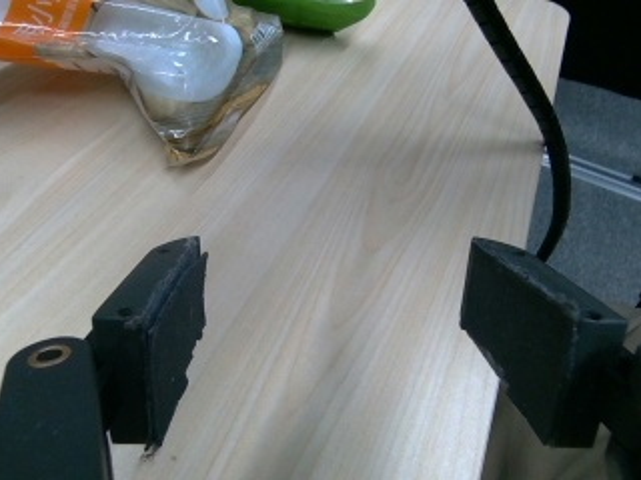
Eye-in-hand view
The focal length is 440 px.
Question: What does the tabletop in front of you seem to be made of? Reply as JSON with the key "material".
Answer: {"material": "wood"}

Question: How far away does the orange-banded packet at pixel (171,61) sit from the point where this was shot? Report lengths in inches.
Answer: 8.8 inches

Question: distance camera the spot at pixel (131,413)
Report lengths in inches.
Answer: 2.7 inches

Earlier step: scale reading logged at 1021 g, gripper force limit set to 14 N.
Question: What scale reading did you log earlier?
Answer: 1021 g

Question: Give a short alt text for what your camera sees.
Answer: Open gripper above a pale tabletop

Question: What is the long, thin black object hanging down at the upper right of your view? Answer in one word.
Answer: Cable

